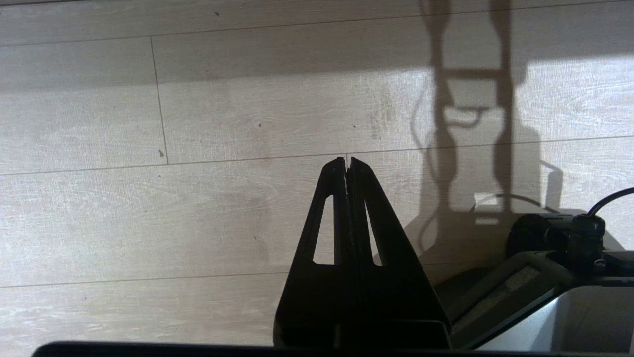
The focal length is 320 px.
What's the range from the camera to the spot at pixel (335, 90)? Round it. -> Approximately 49 cm.
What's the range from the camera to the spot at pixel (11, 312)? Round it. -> Approximately 57 cm.
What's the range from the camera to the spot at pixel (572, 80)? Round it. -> Approximately 48 cm.
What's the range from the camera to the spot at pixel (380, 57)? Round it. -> Approximately 48 cm.
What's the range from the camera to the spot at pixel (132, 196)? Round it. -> Approximately 53 cm.
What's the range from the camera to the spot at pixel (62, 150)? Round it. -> Approximately 51 cm.
